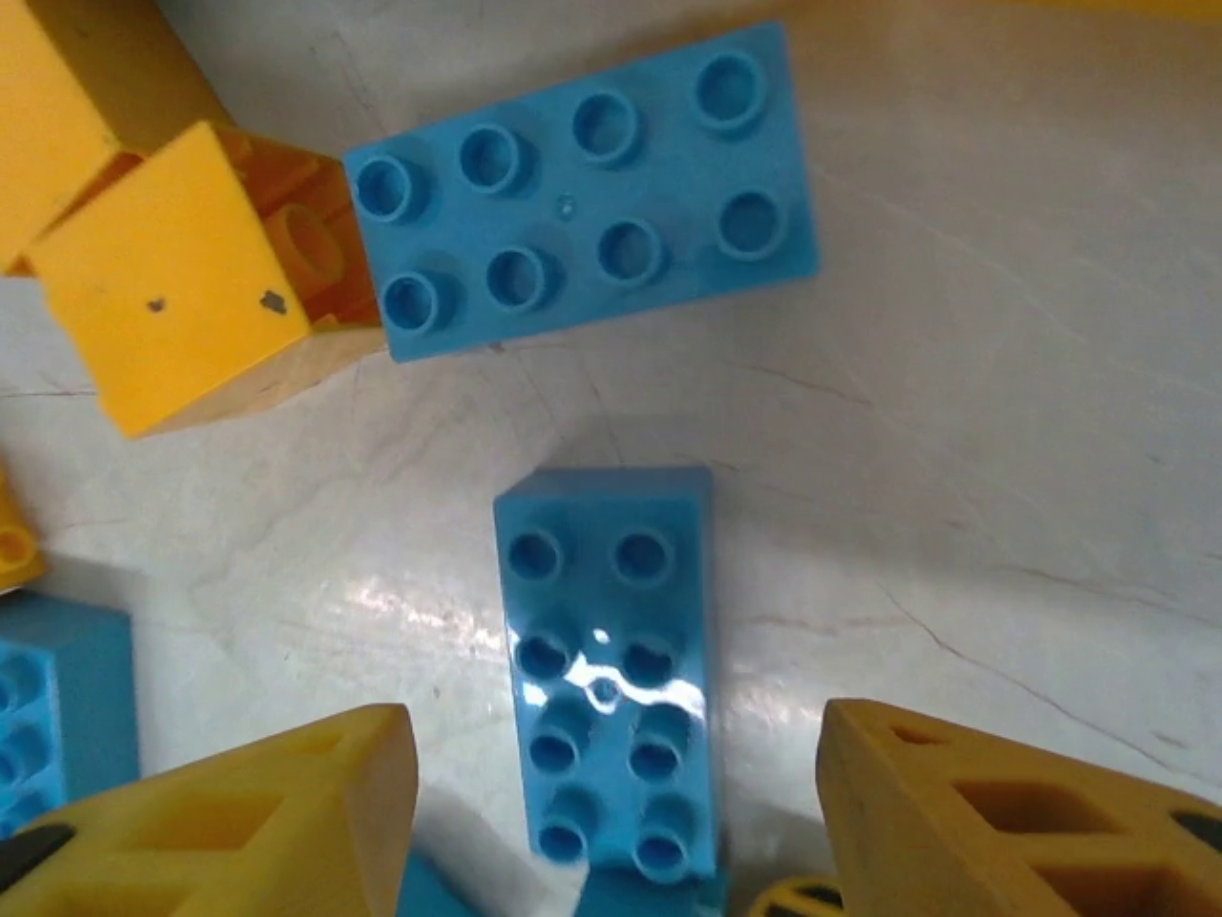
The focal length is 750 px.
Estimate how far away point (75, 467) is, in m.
0.16
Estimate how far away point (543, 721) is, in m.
0.12
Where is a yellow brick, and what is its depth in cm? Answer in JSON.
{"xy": [210, 291], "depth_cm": 10.4}
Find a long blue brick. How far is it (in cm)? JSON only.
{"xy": [69, 749], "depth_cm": 15.3}
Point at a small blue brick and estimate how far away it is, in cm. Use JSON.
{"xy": [631, 190], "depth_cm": 9.9}
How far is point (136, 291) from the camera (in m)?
0.11
